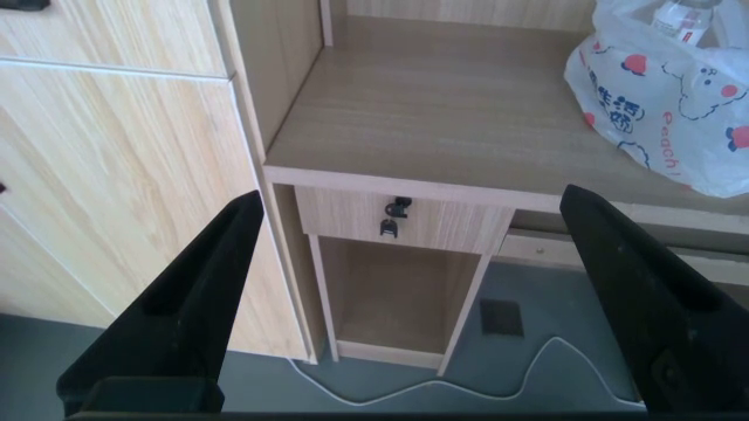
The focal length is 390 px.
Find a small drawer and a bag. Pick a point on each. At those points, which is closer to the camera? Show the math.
Small drawer: at (446, 226), depth ≈ 49.3 cm
Bag: at (659, 88), depth ≈ 39.2 cm
Depths: 39.2 < 49.3
Closer to the camera: bag
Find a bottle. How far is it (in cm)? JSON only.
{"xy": [682, 19], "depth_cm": 35.9}
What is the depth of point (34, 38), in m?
0.360
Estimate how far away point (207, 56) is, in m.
0.349
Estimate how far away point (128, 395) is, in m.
0.065
